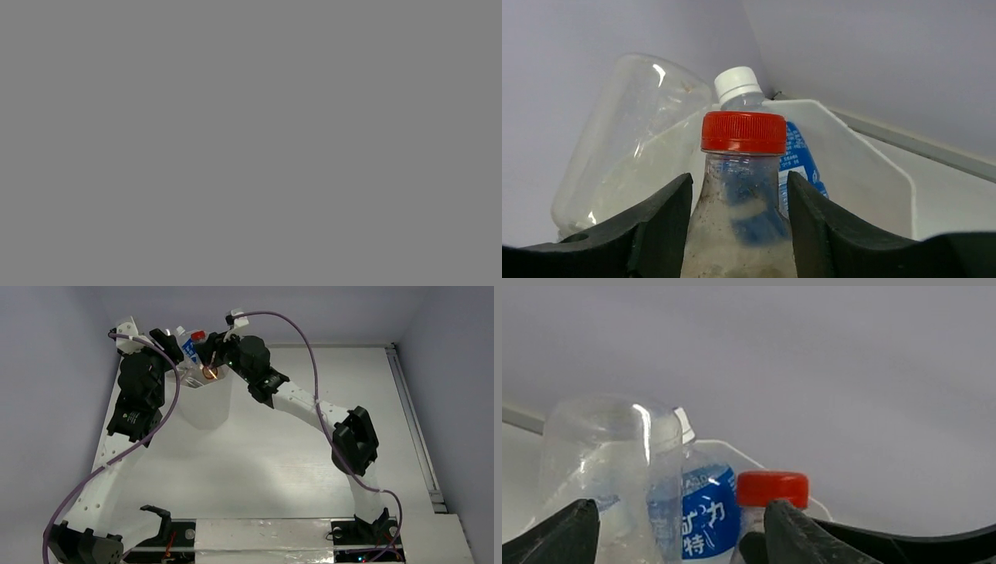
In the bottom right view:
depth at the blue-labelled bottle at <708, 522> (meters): 0.296
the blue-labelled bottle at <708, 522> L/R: right
